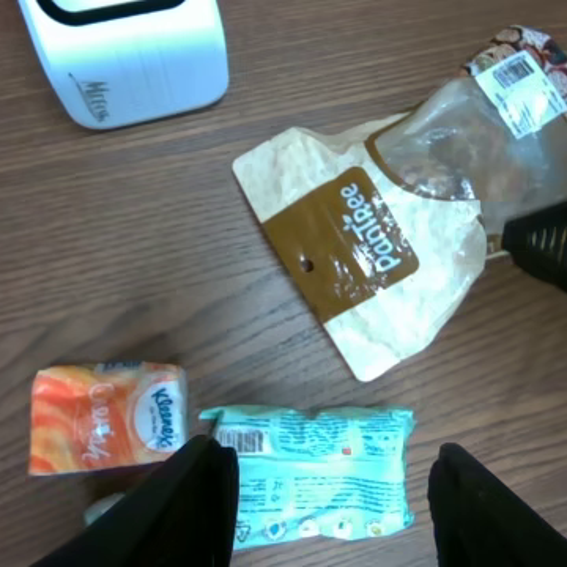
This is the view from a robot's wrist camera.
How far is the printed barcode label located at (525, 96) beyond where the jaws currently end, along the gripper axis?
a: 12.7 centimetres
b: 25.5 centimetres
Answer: b
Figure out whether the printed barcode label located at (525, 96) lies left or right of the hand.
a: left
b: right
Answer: b
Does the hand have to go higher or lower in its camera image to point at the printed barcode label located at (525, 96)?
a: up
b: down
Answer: a
